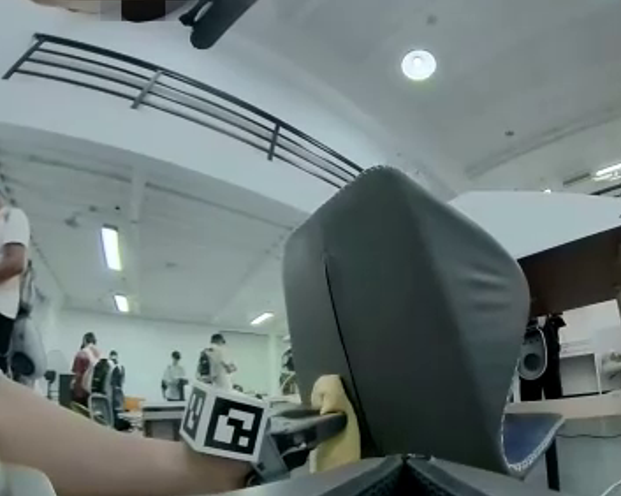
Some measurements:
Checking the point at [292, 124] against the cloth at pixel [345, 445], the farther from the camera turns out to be the point at [292, 124].
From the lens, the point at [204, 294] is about 5.77 meters away.
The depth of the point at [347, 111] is 4.73 meters.
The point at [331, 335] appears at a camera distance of 0.38 meters.
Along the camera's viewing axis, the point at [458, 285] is 0.24 meters out.
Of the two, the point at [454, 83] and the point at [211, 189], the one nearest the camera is the point at [211, 189].
